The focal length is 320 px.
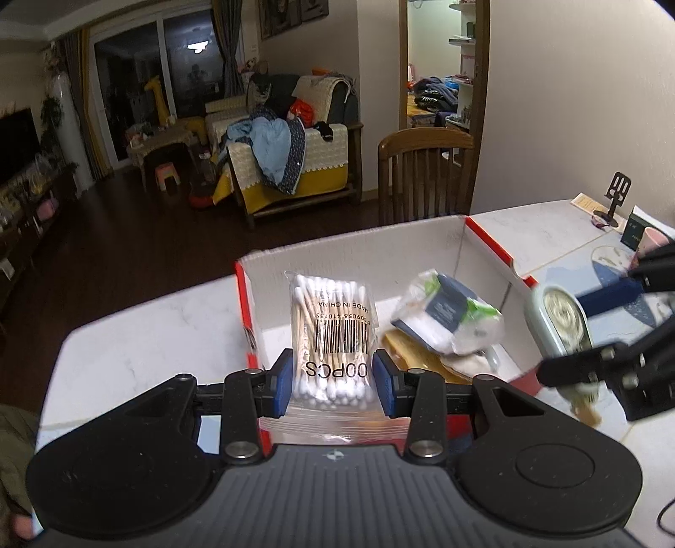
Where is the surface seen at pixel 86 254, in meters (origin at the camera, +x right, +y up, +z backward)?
(-1.930, 0.208, -1.898)

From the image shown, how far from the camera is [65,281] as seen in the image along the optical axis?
1658 millimetres

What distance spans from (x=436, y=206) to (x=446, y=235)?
91.8cm

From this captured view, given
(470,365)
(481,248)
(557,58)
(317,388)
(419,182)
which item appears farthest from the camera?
(419,182)

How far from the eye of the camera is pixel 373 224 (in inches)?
74.43

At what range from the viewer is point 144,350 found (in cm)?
35.8

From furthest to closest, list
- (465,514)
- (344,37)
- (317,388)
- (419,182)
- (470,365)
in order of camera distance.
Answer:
(344,37) → (419,182) → (470,365) → (317,388) → (465,514)

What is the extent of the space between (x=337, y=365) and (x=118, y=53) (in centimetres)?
492.6

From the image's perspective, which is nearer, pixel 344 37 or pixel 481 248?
pixel 481 248

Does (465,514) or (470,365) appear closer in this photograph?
(465,514)

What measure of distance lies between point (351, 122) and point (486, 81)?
3.479 ft

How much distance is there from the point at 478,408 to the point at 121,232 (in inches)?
107.04

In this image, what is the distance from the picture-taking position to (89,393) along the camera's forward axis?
0.299 m

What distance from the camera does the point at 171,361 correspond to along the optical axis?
0.346 metres

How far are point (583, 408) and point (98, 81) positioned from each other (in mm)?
5044

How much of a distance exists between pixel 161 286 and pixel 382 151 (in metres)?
1.362

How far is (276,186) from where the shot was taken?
1630 millimetres

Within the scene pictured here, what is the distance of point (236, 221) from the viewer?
203.6 cm

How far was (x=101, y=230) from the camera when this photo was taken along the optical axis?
2.168 m

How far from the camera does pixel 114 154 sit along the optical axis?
3428 mm

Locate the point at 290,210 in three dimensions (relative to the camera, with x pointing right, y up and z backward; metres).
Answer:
(-0.297, 0.470, -2.071)

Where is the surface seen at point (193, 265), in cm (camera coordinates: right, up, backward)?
(-81.2, 8.8, -170.1)

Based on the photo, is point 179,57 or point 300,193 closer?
point 300,193
